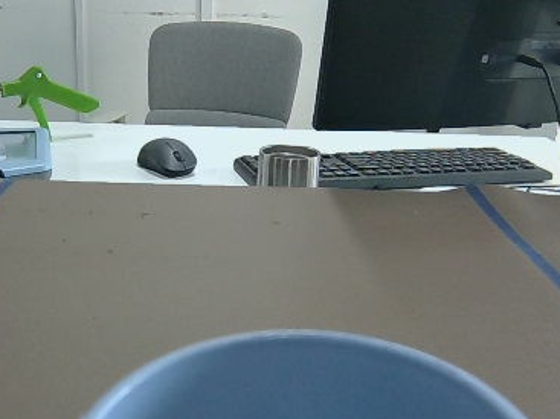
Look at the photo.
closer: point (214, 40) or point (510, 191) - point (510, 191)
distance camera to point (334, 150) - 115.1 cm
distance camera to point (403, 399) - 16.3 cm
point (363, 335) depth - 37.5 cm
distance camera to point (102, 259) - 44.7 cm
dist point (102, 259) to point (510, 191) - 37.4 cm
depth to point (20, 273) - 42.0 cm
estimated 3D distance, point (20, 273) to point (363, 335) - 20.8 cm
